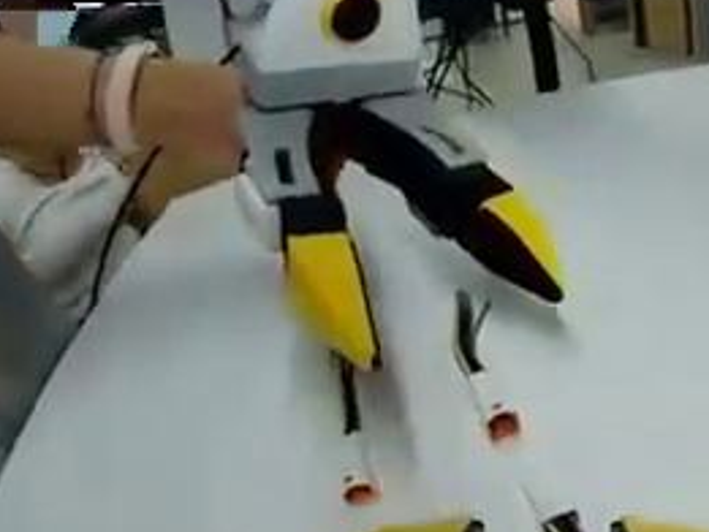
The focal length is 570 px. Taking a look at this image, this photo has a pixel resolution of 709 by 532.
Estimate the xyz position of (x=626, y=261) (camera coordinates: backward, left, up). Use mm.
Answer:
(-242, -124, 2)

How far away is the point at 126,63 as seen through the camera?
290 millimetres

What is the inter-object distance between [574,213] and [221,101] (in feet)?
0.664

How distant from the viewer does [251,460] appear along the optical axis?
0.668 feet

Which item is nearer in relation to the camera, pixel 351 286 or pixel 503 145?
pixel 351 286

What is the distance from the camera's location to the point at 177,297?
1.207 feet

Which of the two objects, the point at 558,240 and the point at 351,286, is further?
the point at 558,240

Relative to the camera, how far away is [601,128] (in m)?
0.436

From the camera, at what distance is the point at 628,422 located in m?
0.159

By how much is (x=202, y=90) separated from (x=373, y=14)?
107 millimetres

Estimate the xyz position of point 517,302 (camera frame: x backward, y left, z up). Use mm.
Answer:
(-240, -70, -16)

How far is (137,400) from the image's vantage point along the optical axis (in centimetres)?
26.8

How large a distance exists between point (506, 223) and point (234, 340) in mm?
152

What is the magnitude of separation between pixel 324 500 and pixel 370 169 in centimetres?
14.3

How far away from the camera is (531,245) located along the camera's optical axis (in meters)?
0.206

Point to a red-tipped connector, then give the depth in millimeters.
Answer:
[501, 424], 178 millimeters

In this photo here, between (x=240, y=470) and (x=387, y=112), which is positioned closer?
(x=240, y=470)

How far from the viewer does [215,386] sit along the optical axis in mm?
256
